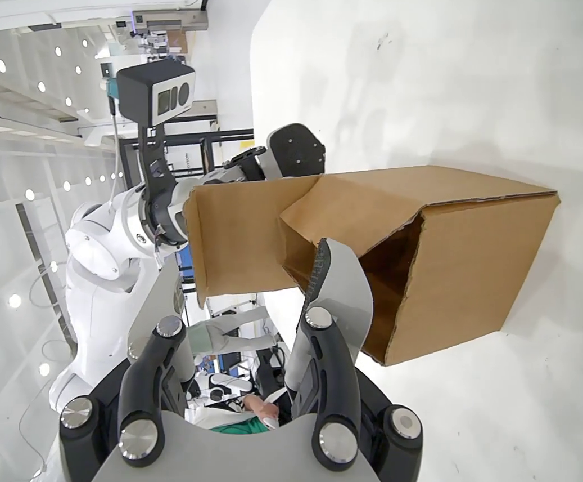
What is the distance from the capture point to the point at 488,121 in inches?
6.32

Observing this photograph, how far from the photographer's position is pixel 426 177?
0.509 ft

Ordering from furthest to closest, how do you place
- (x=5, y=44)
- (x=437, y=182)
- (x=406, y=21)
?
(x=5, y=44) → (x=406, y=21) → (x=437, y=182)

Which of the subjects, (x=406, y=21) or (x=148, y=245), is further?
(x=148, y=245)

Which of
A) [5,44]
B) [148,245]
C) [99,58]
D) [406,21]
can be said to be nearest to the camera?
[406,21]

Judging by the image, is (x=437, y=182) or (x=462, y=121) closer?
(x=437, y=182)

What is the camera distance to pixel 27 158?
4045mm

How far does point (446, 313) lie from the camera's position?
13.4 cm

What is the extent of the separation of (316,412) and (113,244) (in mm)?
272

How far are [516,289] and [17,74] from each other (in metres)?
6.125

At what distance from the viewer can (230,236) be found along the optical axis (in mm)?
175

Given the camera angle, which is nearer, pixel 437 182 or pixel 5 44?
pixel 437 182

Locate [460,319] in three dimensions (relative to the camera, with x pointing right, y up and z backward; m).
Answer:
(0.081, -0.039, -0.142)

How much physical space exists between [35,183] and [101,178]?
1425mm

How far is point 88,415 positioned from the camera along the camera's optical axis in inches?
2.33

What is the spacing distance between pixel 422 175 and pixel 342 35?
0.184m

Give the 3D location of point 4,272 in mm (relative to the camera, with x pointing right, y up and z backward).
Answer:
(-4558, -480, -3425)

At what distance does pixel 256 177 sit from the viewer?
0.801 feet

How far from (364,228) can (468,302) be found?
67 millimetres

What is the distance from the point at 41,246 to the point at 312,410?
236.75 inches

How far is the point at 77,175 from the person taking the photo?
16.481 ft

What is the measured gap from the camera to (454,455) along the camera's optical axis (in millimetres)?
204

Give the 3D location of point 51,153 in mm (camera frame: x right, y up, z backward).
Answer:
(-4638, 1703, -4474)
